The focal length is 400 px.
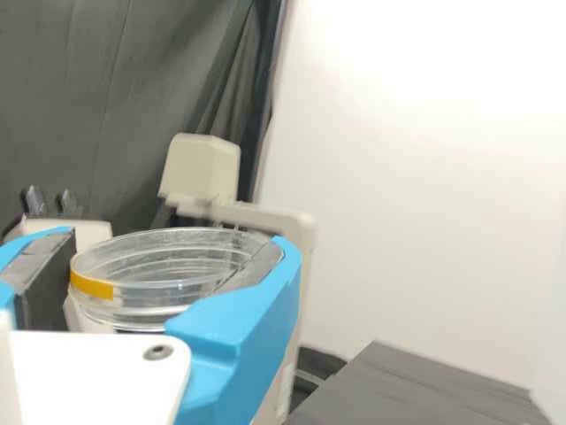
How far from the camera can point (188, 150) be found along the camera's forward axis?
1.186ft

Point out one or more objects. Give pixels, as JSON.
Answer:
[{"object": "dish", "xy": [146, 297]}]

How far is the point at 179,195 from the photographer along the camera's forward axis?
36.2cm

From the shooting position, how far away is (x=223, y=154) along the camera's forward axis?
0.36 meters

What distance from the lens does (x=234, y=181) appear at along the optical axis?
0.38 metres

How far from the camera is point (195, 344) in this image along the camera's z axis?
0.07 m

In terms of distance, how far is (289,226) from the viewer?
331mm

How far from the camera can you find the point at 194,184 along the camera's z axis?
357mm
